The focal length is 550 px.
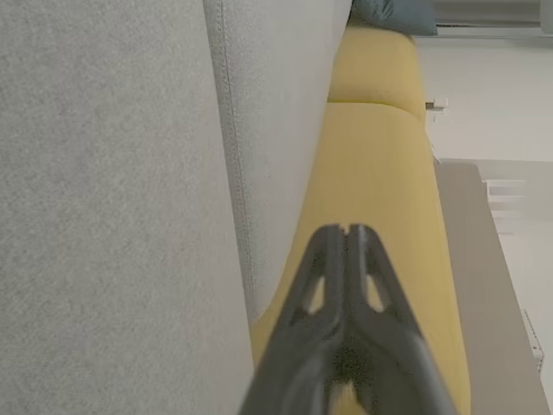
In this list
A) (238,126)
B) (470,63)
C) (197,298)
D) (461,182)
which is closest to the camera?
(197,298)

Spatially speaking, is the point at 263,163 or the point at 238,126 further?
the point at 263,163

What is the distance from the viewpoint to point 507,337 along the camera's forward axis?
1275mm

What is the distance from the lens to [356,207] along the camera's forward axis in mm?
1192

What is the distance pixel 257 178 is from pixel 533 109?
2089 millimetres

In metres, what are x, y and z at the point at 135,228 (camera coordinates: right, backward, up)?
(-0.068, -0.278, -0.010)

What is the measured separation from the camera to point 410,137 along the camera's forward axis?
4.944 ft

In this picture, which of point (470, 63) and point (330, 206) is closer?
point (330, 206)

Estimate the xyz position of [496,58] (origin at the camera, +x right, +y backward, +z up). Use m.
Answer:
(1.262, -2.997, 0.857)

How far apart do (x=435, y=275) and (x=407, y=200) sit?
9.59 inches

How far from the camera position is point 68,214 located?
8.82 inches

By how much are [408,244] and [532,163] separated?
116.9cm

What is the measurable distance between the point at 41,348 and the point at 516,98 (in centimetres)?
263.3

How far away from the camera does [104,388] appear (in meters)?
0.255

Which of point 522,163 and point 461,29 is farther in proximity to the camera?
point 461,29

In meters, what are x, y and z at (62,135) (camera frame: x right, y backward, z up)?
(-0.081, -0.218, 0.027)

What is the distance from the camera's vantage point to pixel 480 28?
353.5cm

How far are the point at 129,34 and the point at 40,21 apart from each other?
0.226 ft

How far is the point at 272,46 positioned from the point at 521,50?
9.481 ft

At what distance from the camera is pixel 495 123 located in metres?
2.268

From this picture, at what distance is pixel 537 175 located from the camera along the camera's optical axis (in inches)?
78.41

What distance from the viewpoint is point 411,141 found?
4.885 ft

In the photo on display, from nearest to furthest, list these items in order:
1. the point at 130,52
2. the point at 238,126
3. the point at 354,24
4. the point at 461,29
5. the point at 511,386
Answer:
the point at 130,52 → the point at 238,126 → the point at 511,386 → the point at 354,24 → the point at 461,29
